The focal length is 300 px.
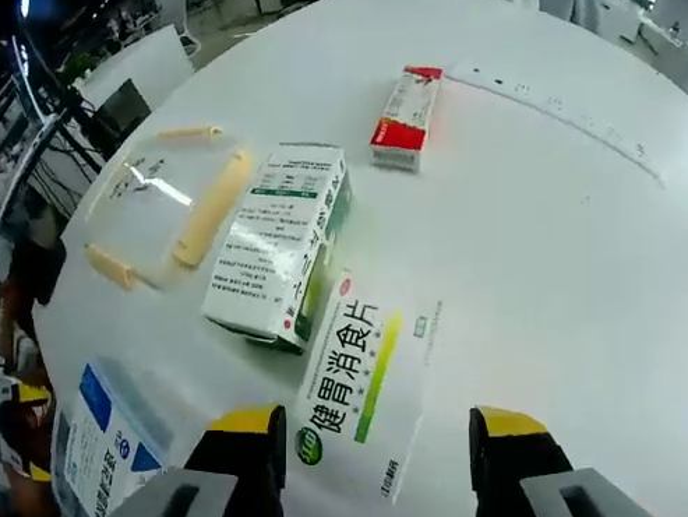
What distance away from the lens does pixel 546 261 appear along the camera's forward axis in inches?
6.70

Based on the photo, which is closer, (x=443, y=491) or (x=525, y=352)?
(x=443, y=491)

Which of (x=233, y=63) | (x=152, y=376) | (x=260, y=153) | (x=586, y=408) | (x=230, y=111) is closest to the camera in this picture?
(x=586, y=408)

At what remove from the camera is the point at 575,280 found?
6.30 inches

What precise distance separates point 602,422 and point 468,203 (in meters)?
0.187

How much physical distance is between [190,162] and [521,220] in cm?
30.4

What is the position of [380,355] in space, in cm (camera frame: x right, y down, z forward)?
(1.7, 4.7, 13.8)

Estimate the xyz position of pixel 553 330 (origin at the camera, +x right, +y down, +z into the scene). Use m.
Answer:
(0.132, 0.044, 0.150)

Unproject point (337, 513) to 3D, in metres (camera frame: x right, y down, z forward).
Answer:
(-0.010, 0.149, 0.127)

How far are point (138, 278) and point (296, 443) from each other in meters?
0.206

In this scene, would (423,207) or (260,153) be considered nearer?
(423,207)

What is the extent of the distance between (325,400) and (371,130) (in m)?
0.222

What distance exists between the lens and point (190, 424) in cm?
16.5

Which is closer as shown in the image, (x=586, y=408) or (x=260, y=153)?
(x=586, y=408)

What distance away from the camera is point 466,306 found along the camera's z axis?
16.9 cm

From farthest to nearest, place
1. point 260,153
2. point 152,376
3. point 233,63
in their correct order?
point 233,63 → point 260,153 → point 152,376

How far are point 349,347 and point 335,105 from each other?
9.65 inches

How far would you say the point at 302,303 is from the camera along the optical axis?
156 millimetres

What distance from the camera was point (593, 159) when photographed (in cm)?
20.2

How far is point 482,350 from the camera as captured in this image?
15.5 cm

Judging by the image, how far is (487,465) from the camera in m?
0.061

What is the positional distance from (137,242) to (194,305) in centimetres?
10.3

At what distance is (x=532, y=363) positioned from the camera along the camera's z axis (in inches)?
5.69
